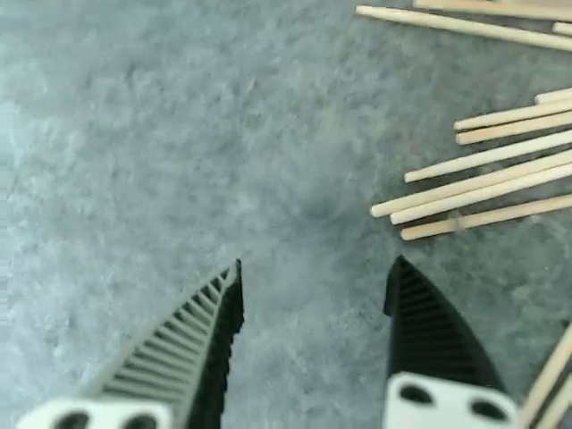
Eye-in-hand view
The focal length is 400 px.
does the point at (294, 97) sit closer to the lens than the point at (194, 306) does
Nope.
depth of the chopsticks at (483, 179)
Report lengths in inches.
7.0
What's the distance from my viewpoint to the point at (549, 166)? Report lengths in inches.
6.8
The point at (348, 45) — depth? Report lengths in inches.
7.5
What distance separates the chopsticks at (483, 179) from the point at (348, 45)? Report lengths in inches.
3.4
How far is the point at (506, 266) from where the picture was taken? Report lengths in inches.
6.9
